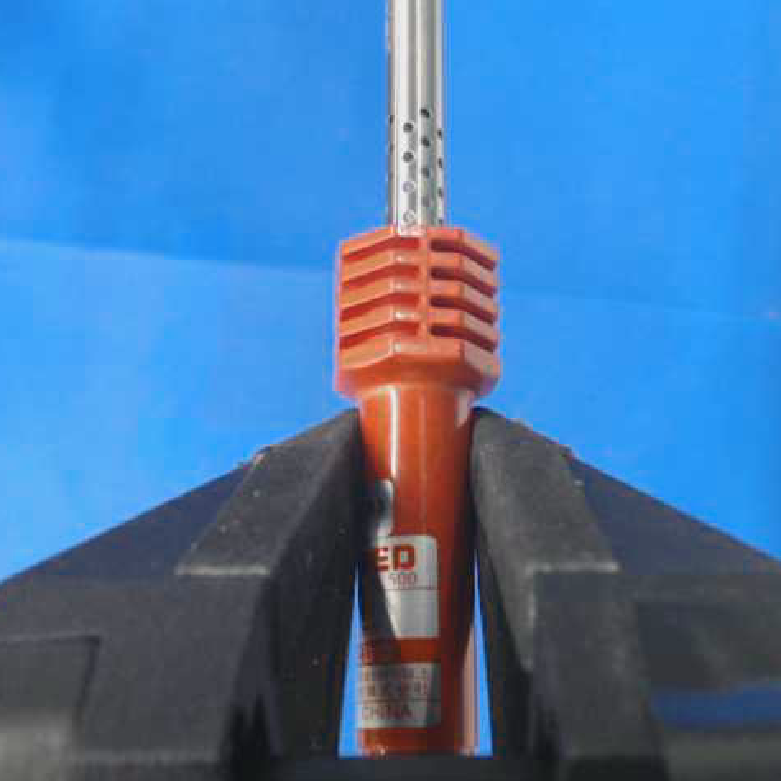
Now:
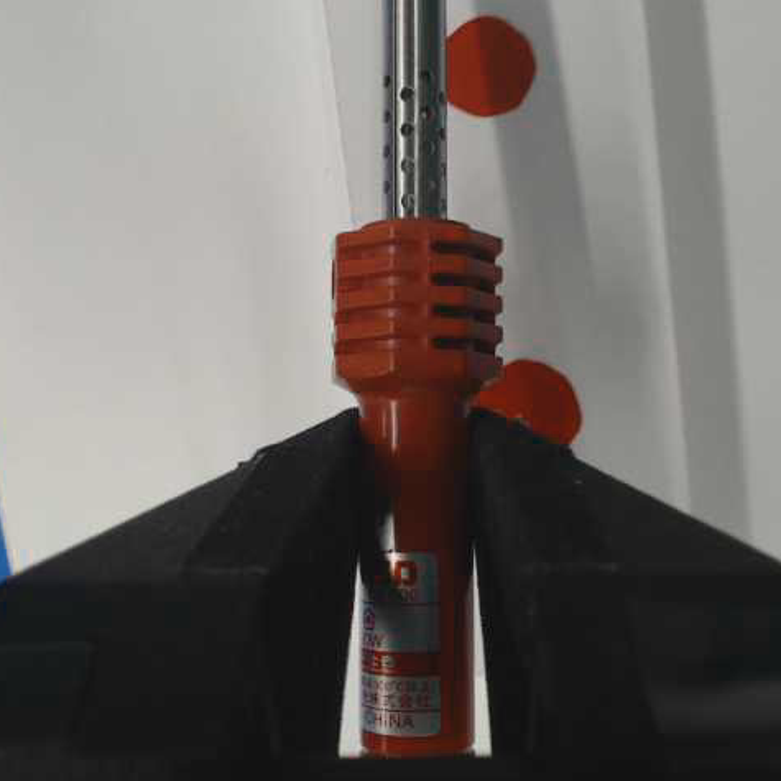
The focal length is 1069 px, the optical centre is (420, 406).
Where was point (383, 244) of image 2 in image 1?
moved
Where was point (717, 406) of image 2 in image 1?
out of view
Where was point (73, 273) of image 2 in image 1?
out of view
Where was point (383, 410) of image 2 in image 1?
moved
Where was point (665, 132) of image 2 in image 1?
out of view
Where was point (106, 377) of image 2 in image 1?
out of view
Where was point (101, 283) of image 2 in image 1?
out of view
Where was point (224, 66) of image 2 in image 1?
out of view
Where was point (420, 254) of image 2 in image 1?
moved
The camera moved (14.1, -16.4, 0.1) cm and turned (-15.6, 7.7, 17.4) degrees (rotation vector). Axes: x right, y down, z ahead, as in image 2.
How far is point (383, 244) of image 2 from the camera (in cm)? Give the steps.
Same point in image 1: it moved, so can't triangulate
Depth ≈ 14.7 cm
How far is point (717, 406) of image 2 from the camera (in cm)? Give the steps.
Same point in image 1: out of view, so can't triangulate
Depth ≈ 21.1 cm
